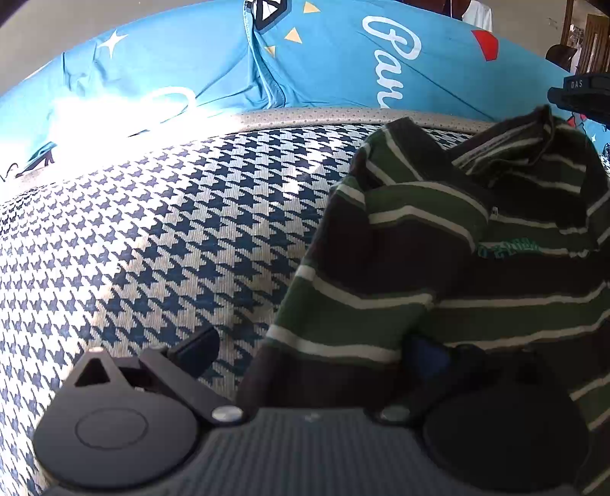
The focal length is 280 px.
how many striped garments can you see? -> there's one striped garment.
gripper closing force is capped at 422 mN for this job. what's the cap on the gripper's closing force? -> the closing force is capped at 422 mN.
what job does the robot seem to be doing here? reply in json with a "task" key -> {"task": "handling a crumpled garment, maybe to fold or spread it out"}
How far apart, point to point, are pixel column 372, row 344 and the houndstooth cover seen at column 153, row 248? -> Approx. 170 mm
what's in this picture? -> a dark striped piece of clothing lies crumpled on a houndstooth-patterned surface, with a bright blue printed cloth behind it and black gripper fingers in front.
